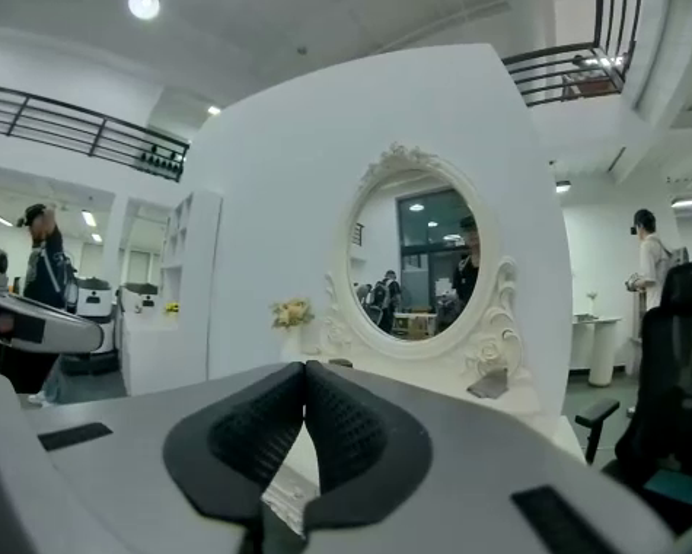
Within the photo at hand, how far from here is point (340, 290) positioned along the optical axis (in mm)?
852

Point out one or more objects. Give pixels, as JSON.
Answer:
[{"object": "mirror", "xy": [429, 264]}]

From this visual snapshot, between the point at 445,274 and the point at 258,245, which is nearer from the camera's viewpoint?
the point at 445,274

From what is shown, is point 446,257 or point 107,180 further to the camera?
point 107,180

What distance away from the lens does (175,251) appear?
1652 millimetres

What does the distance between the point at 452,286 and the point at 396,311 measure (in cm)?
19.7

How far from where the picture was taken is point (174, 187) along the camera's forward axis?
108.05 inches

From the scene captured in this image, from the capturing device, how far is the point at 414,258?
0.753 metres

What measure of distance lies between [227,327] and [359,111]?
153.9 cm

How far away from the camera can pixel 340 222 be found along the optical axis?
0.874 meters

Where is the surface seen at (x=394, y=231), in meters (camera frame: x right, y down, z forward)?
(0.177, -0.164, 0.797)

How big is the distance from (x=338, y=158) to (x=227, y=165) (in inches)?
52.98

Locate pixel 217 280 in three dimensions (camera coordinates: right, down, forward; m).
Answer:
(-0.982, 0.046, 1.523)

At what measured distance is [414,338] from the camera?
2.328 feet

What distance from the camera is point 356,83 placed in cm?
92.6

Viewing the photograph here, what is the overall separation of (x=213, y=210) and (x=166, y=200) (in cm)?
214.7

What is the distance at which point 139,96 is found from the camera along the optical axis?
224.2 cm

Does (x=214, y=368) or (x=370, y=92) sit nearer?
(x=370, y=92)
